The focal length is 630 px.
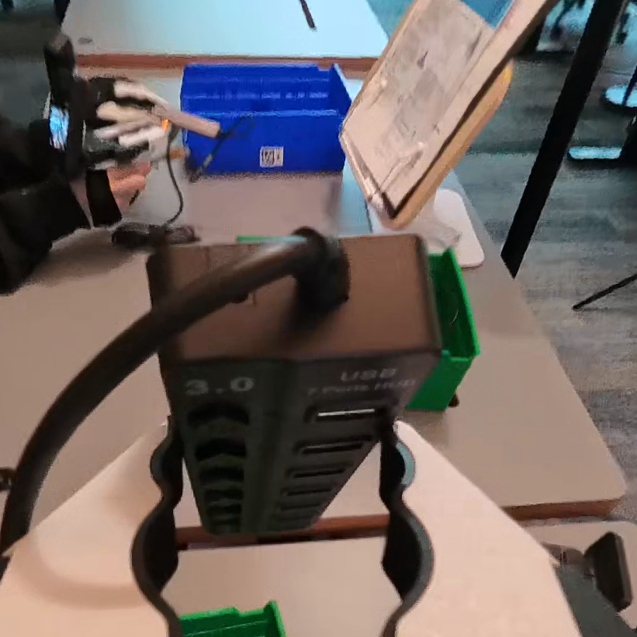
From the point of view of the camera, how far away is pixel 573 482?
2.306 feet

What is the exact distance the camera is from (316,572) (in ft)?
1.92

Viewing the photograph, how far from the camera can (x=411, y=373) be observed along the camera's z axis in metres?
0.10

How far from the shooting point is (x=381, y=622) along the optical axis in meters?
0.55

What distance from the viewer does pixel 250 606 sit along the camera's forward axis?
1.800 feet

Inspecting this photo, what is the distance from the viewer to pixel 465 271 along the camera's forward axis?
1.03 meters

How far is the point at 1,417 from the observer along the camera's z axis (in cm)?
70.4

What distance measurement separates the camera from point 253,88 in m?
1.32

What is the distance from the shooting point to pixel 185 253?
9.9cm
